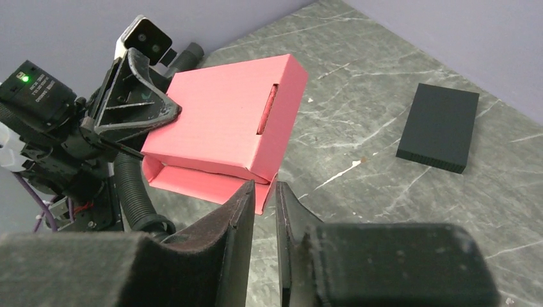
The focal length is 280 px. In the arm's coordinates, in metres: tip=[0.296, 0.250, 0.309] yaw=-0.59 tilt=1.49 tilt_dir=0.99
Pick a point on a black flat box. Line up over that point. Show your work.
Black flat box: at (438, 128)
Going straight down, the gripper lands at: (314, 287)
Offset right in the picture: about 0.226 m
Offset up in the picture: about 0.230 m
Picture right, in the arm's axes = (cos(yaw), sin(yaw)) = (cos(-0.59), sin(-0.59)) = (0.831, -0.556)
Picture up, in the arm's axes = (-sin(yaw), cos(yaw)) = (0.556, 0.831)
Move = offset right * picture right + offset up * picture up = 0.226 * (0.831, -0.556) + 0.230 * (0.556, 0.831) = (0.316, 0.065) m
Goal = tip + move = (0.296, 0.250) + (0.316, 0.065) = (0.612, 0.315) m
Distance to move = sqrt(0.316^2 + 0.065^2) = 0.323 m
Lined up before the move (within 0.02 m)? 0.323 >= 0.02, so no
